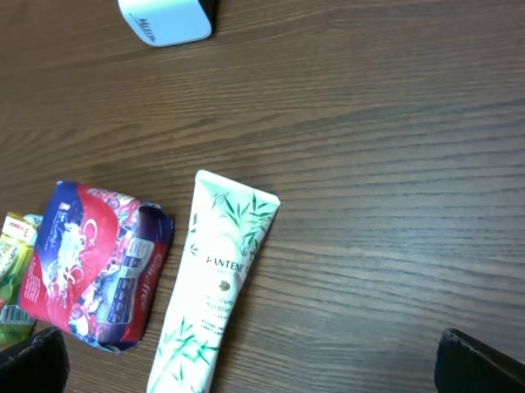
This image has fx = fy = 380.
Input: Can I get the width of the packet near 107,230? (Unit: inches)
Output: 4.5 inches
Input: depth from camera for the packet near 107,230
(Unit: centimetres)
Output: 31.7 centimetres
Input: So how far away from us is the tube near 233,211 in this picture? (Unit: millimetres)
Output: 304 millimetres
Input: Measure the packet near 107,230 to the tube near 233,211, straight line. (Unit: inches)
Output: 4.2 inches
